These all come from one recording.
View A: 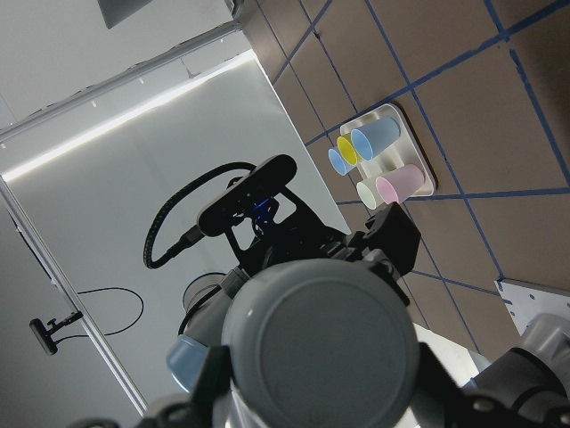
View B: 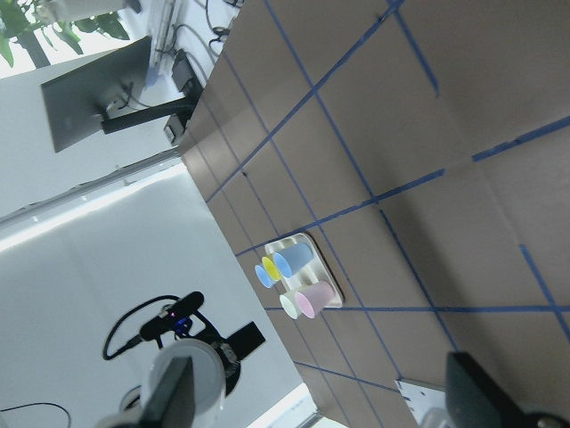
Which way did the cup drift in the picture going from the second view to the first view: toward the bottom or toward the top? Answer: Toward the top.
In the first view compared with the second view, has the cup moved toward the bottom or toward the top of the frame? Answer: Toward the top.
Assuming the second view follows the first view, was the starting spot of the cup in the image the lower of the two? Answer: No.
